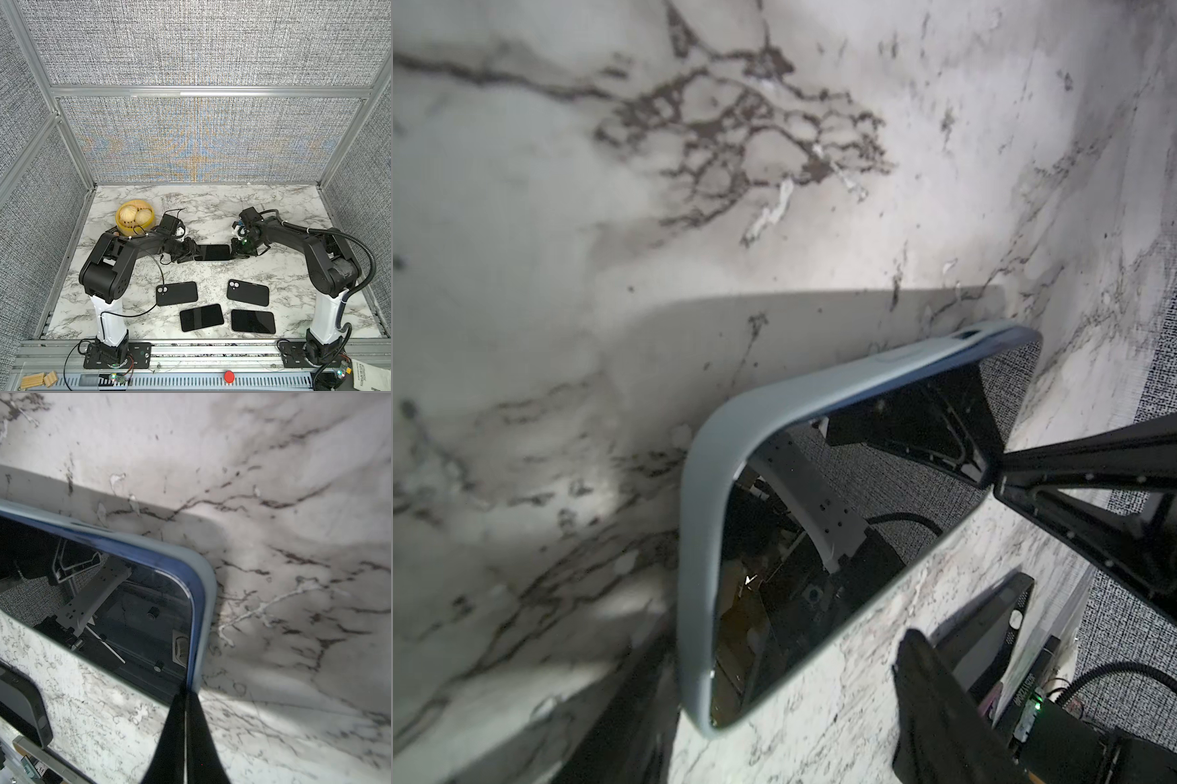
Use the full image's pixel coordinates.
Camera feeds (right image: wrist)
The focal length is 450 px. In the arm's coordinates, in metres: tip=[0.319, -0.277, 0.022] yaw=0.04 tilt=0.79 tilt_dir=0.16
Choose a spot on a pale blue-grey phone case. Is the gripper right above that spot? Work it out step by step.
Pale blue-grey phone case: at (700, 509)
Where the gripper would land: (758, 642)
Gap right in the picture ≈ -0.013 m
Gap up in the picture ≈ 0.038 m
Picture right, in the arm's axes = (cos(yaw), sin(yaw)) = (cos(0.04), sin(0.04)) = (0.999, 0.040)
Picture up, in the arm's axes = (-sin(yaw), cos(yaw)) = (-0.040, 0.999)
Move = gap right · picture right + gap up · picture up = -0.013 · (0.999, 0.040) + 0.038 · (-0.040, 0.999) = (-0.015, 0.037) m
Goal = tip + move = (0.319, -0.277) + (-0.015, 0.037) = (0.304, -0.240) m
Distance to move = √((-0.015)² + 0.037²) = 0.040 m
Lined up (within 0.02 m)? 0.040 ≥ 0.02, so no
